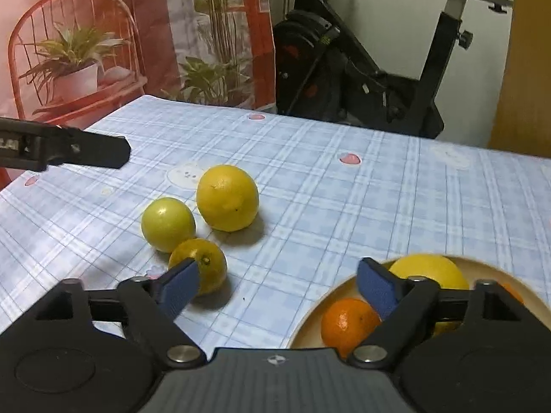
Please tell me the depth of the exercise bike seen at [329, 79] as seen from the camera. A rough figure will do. ~1131mm.
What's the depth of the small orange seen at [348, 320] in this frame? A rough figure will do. ~166mm.
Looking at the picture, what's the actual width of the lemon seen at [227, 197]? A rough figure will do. ~52mm.
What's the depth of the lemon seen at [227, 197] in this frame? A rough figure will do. ~250mm.
